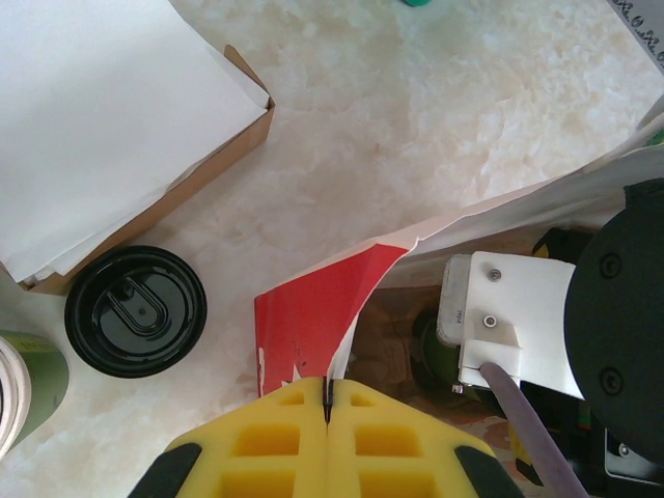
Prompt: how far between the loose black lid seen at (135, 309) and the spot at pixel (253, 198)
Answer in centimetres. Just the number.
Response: 12.8

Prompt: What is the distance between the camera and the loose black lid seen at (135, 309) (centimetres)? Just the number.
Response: 28.6

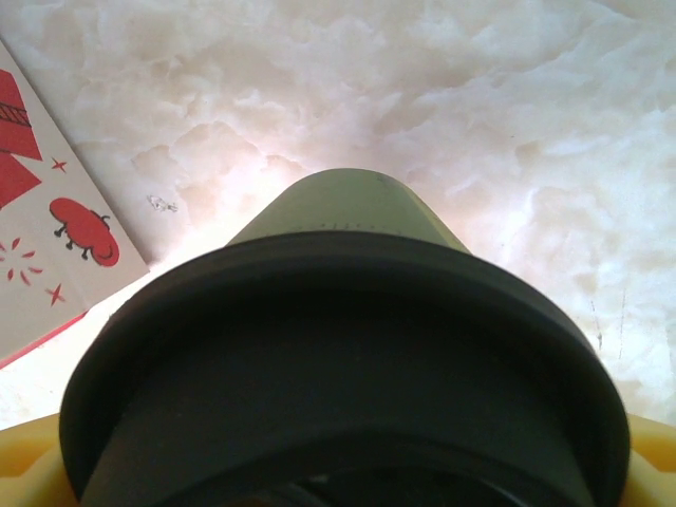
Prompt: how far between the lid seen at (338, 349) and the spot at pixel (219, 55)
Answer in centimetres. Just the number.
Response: 19.0

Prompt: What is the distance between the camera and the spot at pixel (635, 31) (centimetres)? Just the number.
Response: 18.6

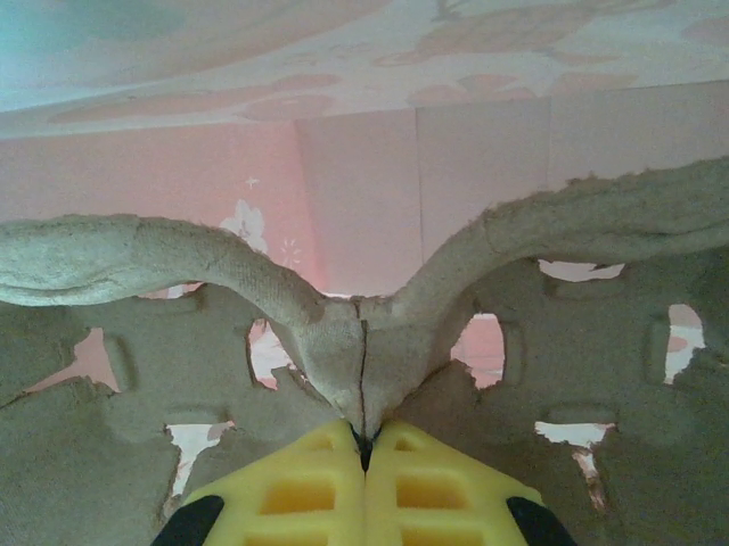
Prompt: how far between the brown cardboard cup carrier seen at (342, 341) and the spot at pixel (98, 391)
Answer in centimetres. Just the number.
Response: 8.0

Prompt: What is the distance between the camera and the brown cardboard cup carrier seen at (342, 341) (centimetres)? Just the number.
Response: 8.4

